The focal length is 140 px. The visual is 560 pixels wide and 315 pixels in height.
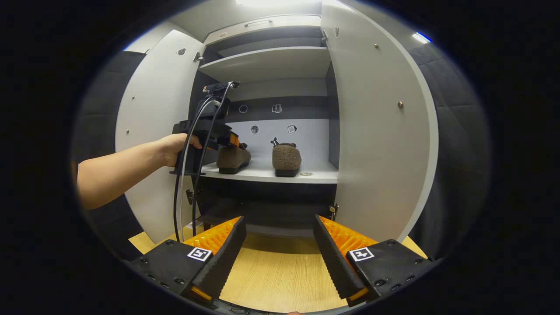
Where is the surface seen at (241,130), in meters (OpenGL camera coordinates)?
(-0.189, 0.165, -0.632)

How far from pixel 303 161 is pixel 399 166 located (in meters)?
0.50

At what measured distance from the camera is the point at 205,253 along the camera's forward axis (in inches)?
2.40

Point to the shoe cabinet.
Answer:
(271, 61)

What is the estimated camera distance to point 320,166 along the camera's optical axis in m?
0.50

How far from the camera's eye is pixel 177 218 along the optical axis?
0.31 metres

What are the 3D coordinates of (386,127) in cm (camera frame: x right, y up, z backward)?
(13.3, 4.8, -13.6)

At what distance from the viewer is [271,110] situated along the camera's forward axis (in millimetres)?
593

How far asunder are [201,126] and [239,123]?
0.40 metres

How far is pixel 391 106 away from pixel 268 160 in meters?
0.56

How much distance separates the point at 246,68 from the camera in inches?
16.86

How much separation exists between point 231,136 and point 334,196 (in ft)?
1.06

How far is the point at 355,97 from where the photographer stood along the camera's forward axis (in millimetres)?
208

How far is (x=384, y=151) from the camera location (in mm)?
145

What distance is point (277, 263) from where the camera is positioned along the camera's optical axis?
0.33 meters

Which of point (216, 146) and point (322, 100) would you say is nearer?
point (216, 146)

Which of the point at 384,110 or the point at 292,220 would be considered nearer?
the point at 384,110

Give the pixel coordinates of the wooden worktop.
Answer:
(280,275)

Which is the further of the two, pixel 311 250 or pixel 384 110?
pixel 311 250
